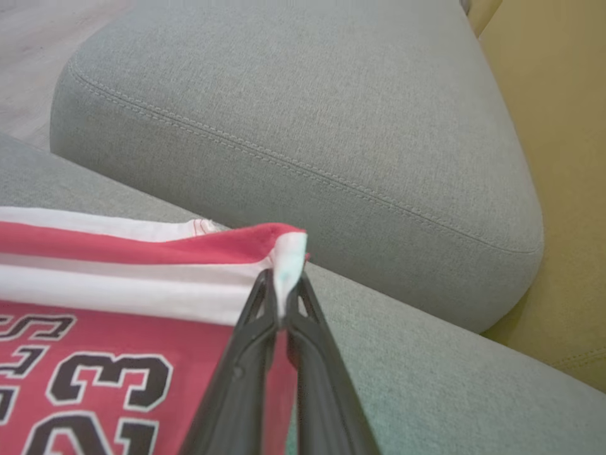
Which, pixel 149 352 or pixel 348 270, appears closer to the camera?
pixel 149 352

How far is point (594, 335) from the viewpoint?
300 mm

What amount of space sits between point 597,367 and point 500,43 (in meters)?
0.830

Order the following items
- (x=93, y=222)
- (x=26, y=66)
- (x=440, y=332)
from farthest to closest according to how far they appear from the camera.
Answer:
(x=26, y=66)
(x=440, y=332)
(x=93, y=222)

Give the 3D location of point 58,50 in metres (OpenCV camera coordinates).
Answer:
(-0.665, -0.484, 0.812)

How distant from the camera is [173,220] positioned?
183 millimetres

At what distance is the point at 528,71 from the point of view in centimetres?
63.2

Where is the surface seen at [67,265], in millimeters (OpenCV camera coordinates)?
(-102, 16, 125)

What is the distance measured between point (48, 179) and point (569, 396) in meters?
0.348

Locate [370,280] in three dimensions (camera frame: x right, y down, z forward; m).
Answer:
(0.069, 0.055, 0.324)

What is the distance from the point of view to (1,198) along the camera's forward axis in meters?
0.150

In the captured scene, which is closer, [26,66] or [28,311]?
[28,311]

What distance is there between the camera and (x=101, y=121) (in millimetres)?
279

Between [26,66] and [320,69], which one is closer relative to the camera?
[320,69]

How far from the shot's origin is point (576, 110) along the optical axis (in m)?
0.452

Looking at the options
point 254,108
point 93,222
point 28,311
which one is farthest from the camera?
point 254,108

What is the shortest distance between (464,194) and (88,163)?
0.369 meters

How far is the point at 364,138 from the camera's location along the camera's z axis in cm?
31.0

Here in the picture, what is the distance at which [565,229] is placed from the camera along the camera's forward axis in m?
0.369

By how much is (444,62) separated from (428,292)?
0.350 m

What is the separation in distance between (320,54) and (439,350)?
1.068 ft

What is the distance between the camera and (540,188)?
1.445ft

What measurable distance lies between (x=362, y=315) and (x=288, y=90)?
0.766 ft
